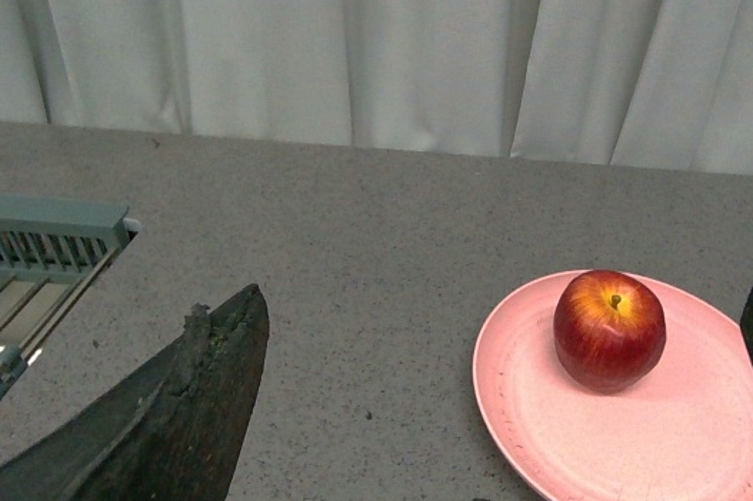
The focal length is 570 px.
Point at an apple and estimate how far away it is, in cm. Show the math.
Pixel: (607, 330)
Edges: (582, 383), (634, 278)
Span in pixels = sqrt((634 - 582)^2 + (383 - 278)^2) = 117 px
Actual span ≈ 8.3 cm
Depth = focal length * actual span / span in pixels = 570 * 8.3 / 117 = 40.4 cm
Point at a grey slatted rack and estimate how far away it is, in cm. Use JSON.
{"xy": [40, 256], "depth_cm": 57.6}
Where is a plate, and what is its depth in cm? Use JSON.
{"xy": [633, 450], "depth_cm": 37.8}
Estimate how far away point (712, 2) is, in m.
0.590
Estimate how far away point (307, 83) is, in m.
0.677
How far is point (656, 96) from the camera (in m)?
0.653
